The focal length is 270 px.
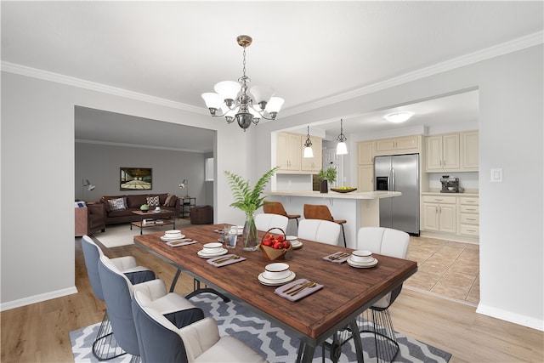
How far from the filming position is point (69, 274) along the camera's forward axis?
9.86ft

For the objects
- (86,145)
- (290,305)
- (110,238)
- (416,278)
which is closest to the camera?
(290,305)

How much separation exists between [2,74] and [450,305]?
4.95 m

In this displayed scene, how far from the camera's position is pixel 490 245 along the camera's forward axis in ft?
8.01

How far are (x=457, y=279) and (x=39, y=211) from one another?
191 inches

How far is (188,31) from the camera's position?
2.07 m

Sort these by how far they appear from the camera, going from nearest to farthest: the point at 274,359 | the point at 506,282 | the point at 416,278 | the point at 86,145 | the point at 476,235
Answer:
the point at 274,359 < the point at 506,282 < the point at 416,278 < the point at 476,235 < the point at 86,145

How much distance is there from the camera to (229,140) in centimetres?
459

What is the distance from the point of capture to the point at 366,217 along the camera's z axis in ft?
12.3

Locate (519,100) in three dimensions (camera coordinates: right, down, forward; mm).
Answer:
(2127, -693, 2285)

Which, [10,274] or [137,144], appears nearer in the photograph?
[10,274]

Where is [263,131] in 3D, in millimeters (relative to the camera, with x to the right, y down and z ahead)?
(-145, -899, 4770)

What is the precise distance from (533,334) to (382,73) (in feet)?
8.72

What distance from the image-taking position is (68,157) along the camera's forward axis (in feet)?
9.87

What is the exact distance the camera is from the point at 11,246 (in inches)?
105

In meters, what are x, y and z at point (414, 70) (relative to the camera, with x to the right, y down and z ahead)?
(1.52, -1.18, 2.84)

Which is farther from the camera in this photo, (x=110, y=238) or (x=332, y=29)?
(x=110, y=238)

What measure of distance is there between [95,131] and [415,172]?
752 centimetres

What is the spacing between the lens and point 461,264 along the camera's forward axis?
12.5 feet

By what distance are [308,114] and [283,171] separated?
132cm

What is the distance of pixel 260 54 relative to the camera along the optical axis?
2469mm

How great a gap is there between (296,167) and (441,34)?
3.40 m

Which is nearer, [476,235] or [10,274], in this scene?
[10,274]
